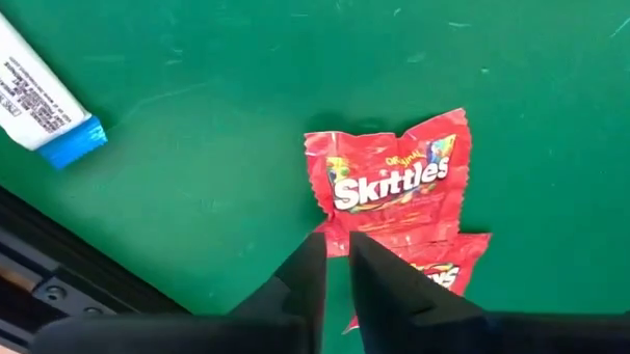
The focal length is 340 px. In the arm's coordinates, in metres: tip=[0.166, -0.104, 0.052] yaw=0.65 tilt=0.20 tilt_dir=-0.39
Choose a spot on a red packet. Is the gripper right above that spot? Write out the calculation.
Red packet: at (387, 180)
Where the gripper would land: (323, 183)
Offset right in the picture ≈ 0.028 m
Offset up in the picture ≈ 0.000 m
Picture right, in the arm's axes = (cos(yaw), sin(yaw)) = (cos(0.65), sin(0.65)) = (0.796, 0.605)
Picture up, in the arm's axes = (-sin(yaw), cos(yaw)) = (-0.605, 0.796)
Move = offset right · picture right + offset up · picture up = 0.028 · (0.796, 0.605) + 0.000 · (-0.605, 0.796) = (0.022, 0.017) m
New position = tip + move = (0.166, -0.104) + (0.022, 0.017) = (0.188, -0.087) m
Length of the move = √(0.022² + 0.017²) = 0.028 m
Lined up (within 0.02 m)? 0.028 ≥ 0.02, so no
